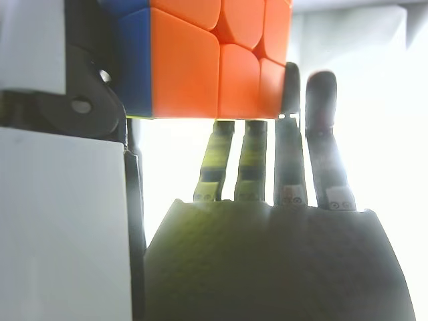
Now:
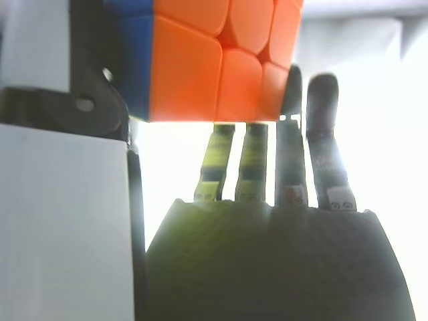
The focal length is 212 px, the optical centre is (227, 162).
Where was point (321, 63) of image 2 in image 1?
[322, 56]
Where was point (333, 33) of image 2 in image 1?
[335, 24]
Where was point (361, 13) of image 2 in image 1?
[363, 2]
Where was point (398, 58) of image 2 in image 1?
[404, 49]
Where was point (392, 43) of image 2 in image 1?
[397, 32]
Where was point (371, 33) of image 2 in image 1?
[374, 23]
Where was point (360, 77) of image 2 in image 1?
[364, 69]
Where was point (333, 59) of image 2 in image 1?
[335, 51]
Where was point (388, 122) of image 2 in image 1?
[394, 114]
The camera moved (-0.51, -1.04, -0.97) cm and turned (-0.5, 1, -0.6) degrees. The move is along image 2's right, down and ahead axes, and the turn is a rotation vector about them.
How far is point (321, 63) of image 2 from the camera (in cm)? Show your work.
Same point in image 1: (322, 56)
Lens distortion: small
Corrected for the turn = (322, 56) rotated by (0.5, -1, 0.6) degrees = (319, 55)
Shift in y = 55 - 63 = -8 px, too small to triangulate
Estimated depth: about 37.4 cm
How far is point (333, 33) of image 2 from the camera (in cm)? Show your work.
Same point in image 1: (335, 24)
Lens distortion: too large to triangulate
Estimated depth: about 35.5 cm
